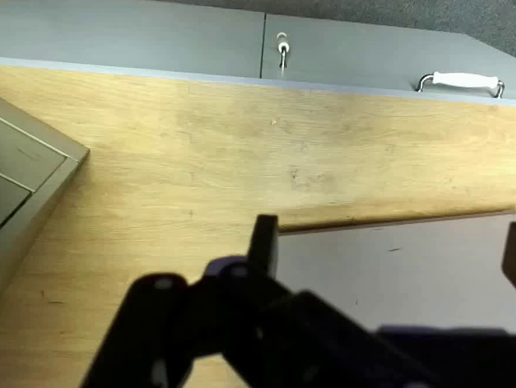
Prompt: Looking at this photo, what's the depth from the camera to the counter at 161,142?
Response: 49 centimetres

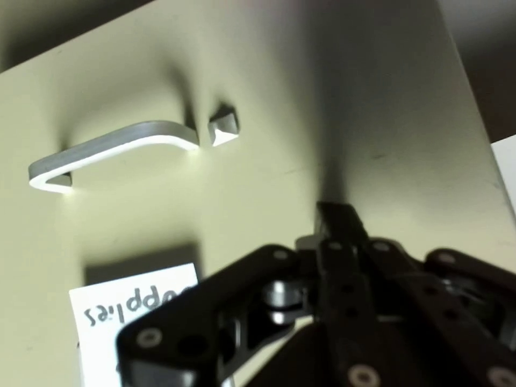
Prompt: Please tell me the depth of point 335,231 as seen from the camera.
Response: 14 centimetres

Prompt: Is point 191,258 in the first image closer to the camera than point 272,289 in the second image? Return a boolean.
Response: false

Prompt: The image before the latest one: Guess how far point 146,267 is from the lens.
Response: 58 centimetres

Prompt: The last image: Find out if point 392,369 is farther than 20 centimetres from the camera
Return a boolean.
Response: false

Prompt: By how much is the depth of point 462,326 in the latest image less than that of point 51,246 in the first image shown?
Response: 47 centimetres

